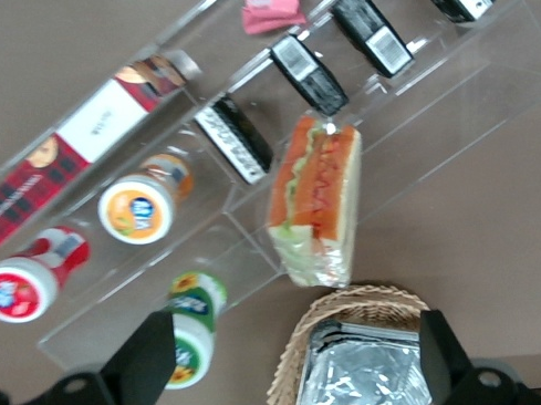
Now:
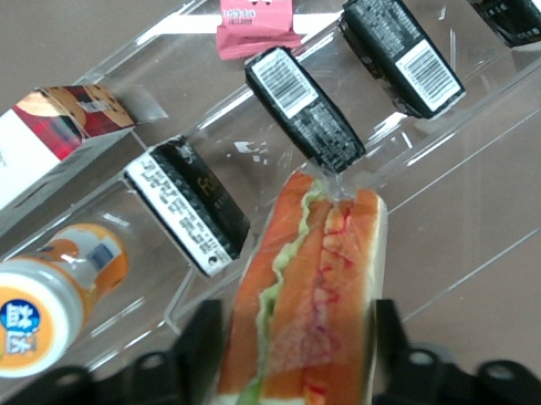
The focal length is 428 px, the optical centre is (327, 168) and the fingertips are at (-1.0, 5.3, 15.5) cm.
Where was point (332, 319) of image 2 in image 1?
[326, 194]
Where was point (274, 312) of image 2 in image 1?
[294, 192]
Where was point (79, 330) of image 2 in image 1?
[174, 217]
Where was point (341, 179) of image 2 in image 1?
[332, 120]
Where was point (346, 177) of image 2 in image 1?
[336, 118]
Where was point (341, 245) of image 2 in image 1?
[331, 158]
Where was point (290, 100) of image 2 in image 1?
[299, 69]
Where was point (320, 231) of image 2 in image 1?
[319, 151]
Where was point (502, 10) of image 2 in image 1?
[440, 2]
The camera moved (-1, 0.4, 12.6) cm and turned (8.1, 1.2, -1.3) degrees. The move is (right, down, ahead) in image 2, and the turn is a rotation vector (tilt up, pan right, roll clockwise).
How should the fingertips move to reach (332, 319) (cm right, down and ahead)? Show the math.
Match in image 1: (326, 194)
Lens distortion: small
Without the rotation = (326, 194) rotated by (-8.1, -1.2, 1.3) degrees = (316, 256)
Disparity in y = 256 - 319 = -63 px
Pixels from centre = 256 - 168 = 88 px
Depth = (focal length * move down - pixels from centre * move ahead) / disparity = (428 * 0.4 - 88 * 12.6) / (-63) = (171.2 - 1108.8) / (-63) = -937.6 / (-63) = 14.9 cm
Right of the camera = (x - centre x) * depth / focal length = (332 - 327) * 14.9 / 428 = 0.2 cm
Down from the camera = (y - centre y) * depth / focal length = (319 - 168) * 14.9 / 428 = 5.3 cm
From the fingertips = (right, down, depth) - fingertips = (0.2, 5.3, 14.9) - (-1.0, 5.3, 15.5) = (1.2, 0.0, -0.6) cm
Between the fingers? yes
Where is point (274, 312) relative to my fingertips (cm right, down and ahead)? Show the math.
Match in image 1: (294, 192)
Lens distortion: small
Without the rotation = (294, 192) rotated by (-8.1, -1.2, 1.3) degrees = (283, 253)
Disparity in y = 253 - 312 = -59 px
Pixels from centre = 253 - 168 = 85 px
Depth = (focal length * move down - pixels from centre * move ahead) / disparity = (428 * 0.4 - 85 * 12.6) / (-59) = (171.2 - 1071) / (-59) = -899.8 / (-59) = 15.3 cm
Right of the camera = (x - centre x) * depth / focal length = (274 - 327) * 15.3 / 428 = -1.9 cm
Down from the camera = (y - centre y) * depth / focal length = (312 - 168) * 15.3 / 428 = 5.1 cm
From the fingertips = (right, down, depth) - fingertips = (-1.9, 5.1, 15.3) - (-1.0, 5.3, 15.5) = (-0.9, -0.2, -0.2) cm
Between the fingers? yes
